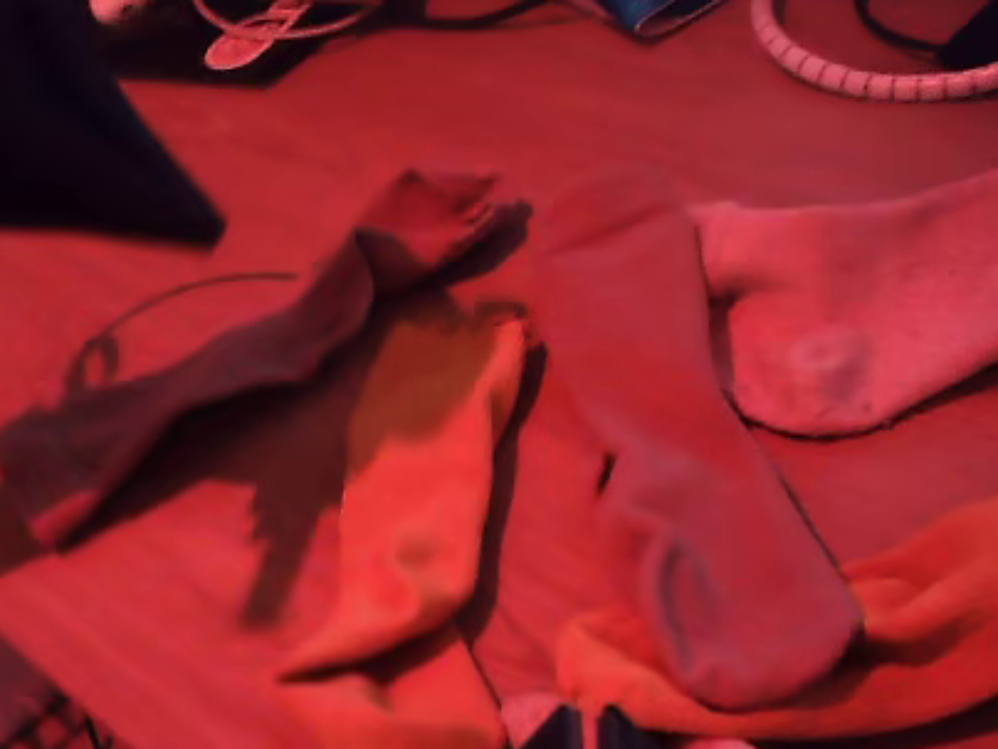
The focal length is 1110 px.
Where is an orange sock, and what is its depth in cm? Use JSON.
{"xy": [962, 604], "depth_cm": 28.9}
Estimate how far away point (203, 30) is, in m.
0.70
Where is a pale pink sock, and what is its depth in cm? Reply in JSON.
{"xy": [853, 312], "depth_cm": 40.7}
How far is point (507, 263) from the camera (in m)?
0.50
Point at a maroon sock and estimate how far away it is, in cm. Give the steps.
Pixel: (67, 456)
Edge pixels: (13, 497), (487, 179)
Span in the image = √((487 - 13)² + (497 - 179)²) = 571 px
Physical span ≈ 24.6 cm
Distance from the camera = focal length · physical span / span in the image = 1110 · 24.6 / 571 = 47.8 cm
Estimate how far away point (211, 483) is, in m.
0.45
